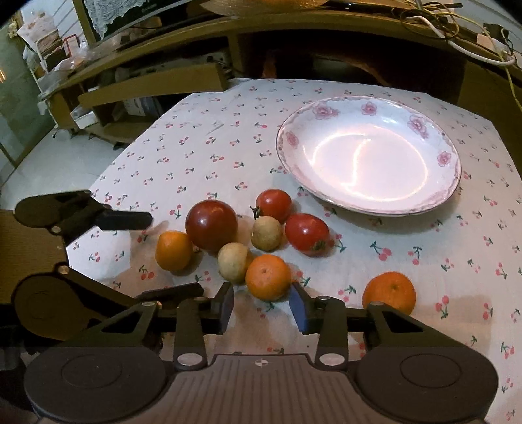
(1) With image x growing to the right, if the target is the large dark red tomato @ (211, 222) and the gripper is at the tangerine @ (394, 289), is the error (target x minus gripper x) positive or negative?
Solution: negative
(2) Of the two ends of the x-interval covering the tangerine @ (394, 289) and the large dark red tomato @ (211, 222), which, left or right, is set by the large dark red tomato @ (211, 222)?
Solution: left
